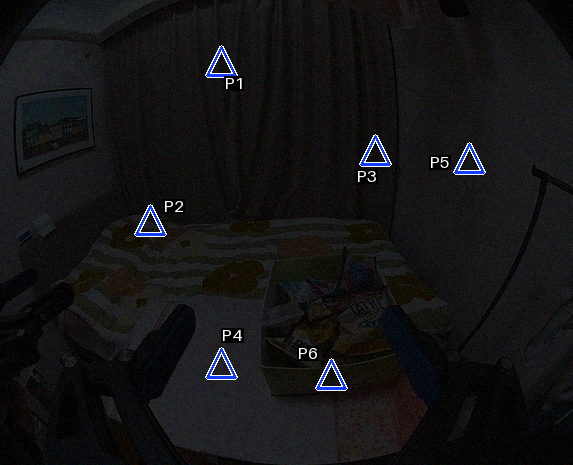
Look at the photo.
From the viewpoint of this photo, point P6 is 11.3 inches away.
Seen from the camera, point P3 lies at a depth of 53.3 inches.
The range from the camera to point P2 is 59.9 inches.
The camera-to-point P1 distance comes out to 44.4 inches.
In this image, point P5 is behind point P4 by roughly 8.8 inches.
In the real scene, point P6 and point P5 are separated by 36.1 inches, point to point.
